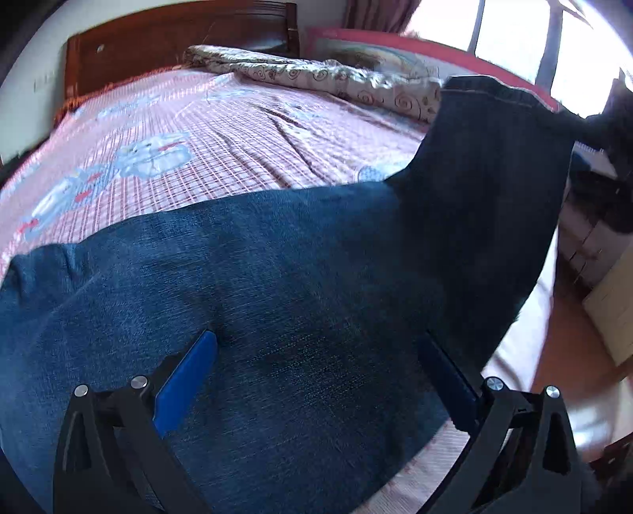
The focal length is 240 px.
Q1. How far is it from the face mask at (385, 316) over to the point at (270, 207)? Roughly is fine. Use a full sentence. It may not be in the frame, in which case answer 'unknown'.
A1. unknown

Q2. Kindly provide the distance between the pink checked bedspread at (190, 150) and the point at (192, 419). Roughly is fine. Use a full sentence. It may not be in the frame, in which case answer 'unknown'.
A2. The straight-line distance between the pink checked bedspread at (190, 150) and the point at (192, 419) is 287 millimeters.

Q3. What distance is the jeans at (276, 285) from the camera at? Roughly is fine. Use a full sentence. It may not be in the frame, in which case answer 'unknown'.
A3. From where the picture was taken, the jeans at (276, 285) is about 126 millimeters away.

